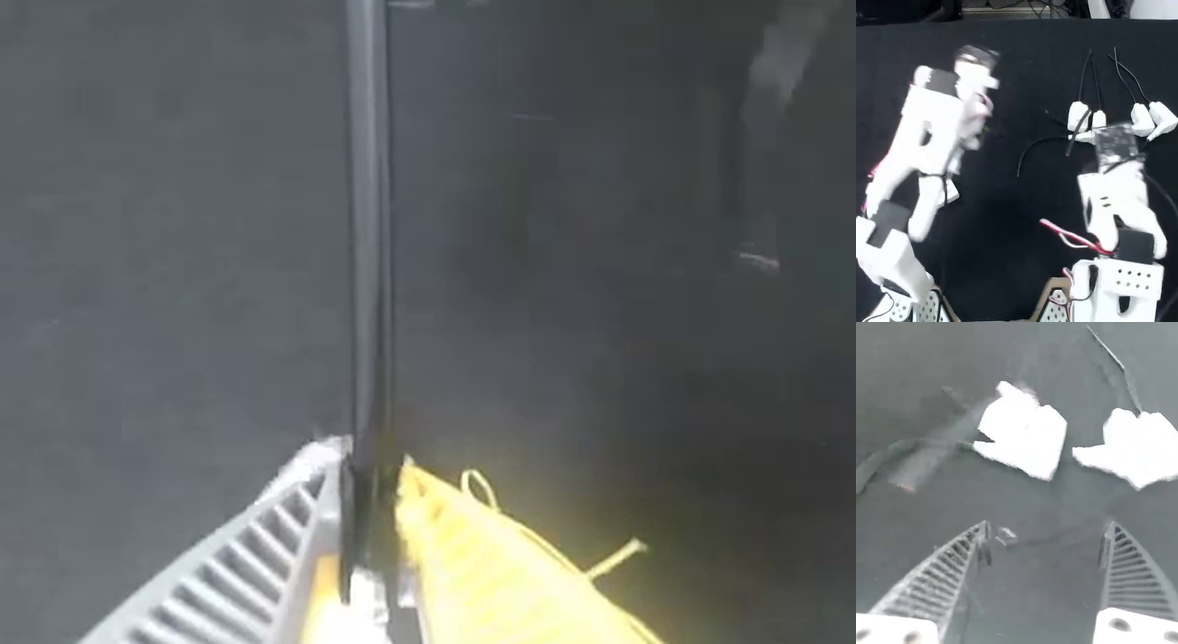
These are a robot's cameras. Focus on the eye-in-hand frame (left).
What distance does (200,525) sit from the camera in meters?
0.223

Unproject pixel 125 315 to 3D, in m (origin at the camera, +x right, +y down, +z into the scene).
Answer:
(-0.069, -0.001, 0.206)

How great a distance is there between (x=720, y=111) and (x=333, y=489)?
0.127m

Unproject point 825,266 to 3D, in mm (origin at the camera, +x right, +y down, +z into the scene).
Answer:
(91, -13, 204)

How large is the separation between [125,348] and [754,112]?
150mm

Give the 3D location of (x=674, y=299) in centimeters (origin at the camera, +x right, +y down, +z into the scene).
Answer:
(5.7, -0.5, 20.6)

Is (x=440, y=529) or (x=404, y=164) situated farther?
(x=404, y=164)

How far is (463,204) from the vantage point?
0.653ft

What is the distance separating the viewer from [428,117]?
0.633 feet

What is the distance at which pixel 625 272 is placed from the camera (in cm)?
20.4

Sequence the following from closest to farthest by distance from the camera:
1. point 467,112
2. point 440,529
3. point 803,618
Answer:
point 440,529, point 467,112, point 803,618

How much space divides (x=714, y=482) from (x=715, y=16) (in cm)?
10.9

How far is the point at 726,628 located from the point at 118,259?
0.589ft

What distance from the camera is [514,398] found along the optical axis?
0.214 metres

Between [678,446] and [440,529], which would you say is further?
[678,446]

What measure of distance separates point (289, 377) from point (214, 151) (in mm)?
54

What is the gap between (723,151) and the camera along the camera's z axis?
196mm

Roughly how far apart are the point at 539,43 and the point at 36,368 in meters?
0.135

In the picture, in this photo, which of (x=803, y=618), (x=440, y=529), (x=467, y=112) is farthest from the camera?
(x=803, y=618)

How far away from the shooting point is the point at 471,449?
217mm

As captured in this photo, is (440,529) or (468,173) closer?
(440,529)

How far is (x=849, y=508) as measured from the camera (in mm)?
223

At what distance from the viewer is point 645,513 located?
0.224 metres
